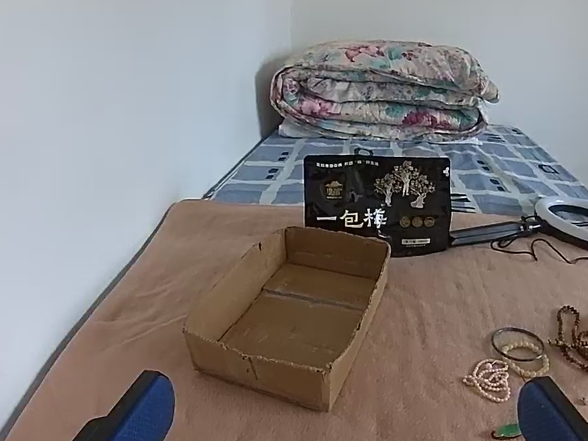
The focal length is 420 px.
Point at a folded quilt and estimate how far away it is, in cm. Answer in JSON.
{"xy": [382, 87], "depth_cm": 123.8}
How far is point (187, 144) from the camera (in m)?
0.806
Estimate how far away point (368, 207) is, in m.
0.634
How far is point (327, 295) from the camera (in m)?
0.545
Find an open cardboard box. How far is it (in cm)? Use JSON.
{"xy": [288, 316], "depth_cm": 50.5}
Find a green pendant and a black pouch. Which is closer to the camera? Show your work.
Green pendant: pixel (506, 431), depth ~ 35.5 cm
Black pouch: pixel (379, 208), depth ~ 63.7 cm
Comparison: 35.5 < 63.7
Closer: green pendant
